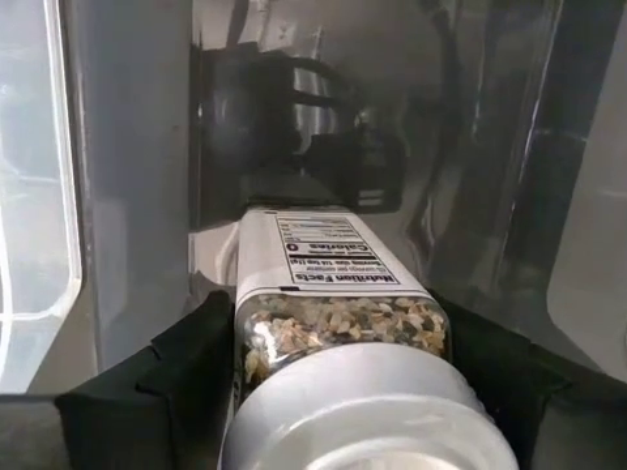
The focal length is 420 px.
The white-topped spice jar @ <338, 313> appears at a camera distance of 8.0 cm.
The depth at the spot at pixel <514, 223> is 17.4 cm.
The spot at pixel <392, 259> sits 10.7 cm from the camera.
The depth at the spot at pixel <288, 358> is 7.3 cm.
The depth gap between the spot at pixel <187, 354> and the farther spot at pixel <146, 59> is 6.5 cm.
From the lens, the spot at pixel <589, 81> is about 16.1 cm away.
